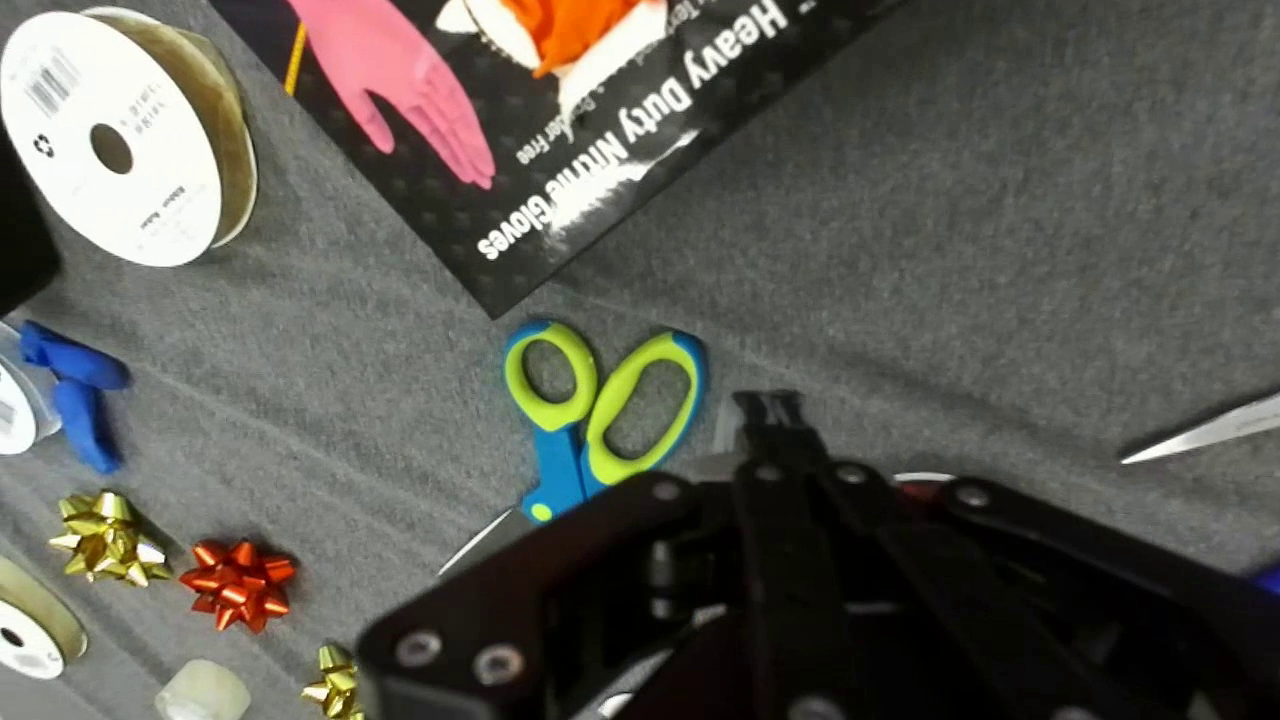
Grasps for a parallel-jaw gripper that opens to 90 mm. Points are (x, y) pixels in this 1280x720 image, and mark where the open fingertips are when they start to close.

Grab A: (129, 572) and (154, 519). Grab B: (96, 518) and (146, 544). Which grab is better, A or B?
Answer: A

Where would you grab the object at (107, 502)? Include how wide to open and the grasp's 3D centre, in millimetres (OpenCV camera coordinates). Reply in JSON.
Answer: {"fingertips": [[57, 499], [185, 563]], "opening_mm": 85, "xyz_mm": [-311, 101, 441]}

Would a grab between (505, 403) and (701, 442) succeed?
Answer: Yes

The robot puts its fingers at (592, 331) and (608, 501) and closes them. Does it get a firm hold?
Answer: No

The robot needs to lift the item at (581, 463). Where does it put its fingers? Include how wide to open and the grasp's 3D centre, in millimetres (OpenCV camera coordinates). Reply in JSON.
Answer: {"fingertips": [[504, 398], [701, 441]], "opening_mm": 90, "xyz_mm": [-17, 24, 320]}

